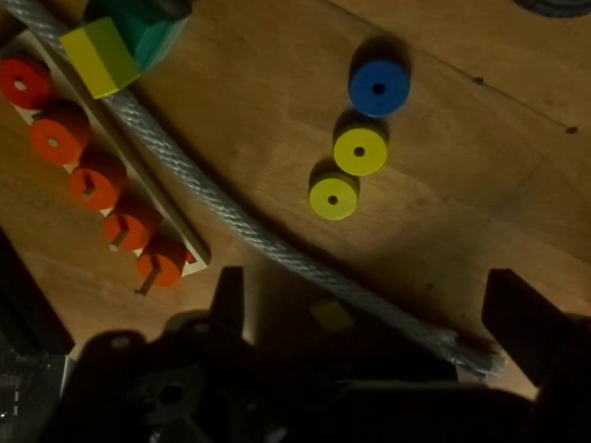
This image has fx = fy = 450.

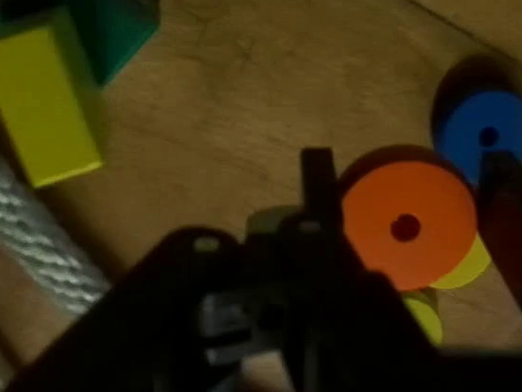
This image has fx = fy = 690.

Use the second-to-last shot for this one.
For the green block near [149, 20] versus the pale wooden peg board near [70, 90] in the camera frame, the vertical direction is up.
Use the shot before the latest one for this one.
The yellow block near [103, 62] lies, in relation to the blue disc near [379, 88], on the left side of it in the image.
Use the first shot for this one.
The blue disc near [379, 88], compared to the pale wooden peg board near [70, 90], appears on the right side in the image.
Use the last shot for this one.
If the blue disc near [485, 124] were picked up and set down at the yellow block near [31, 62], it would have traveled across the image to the left.
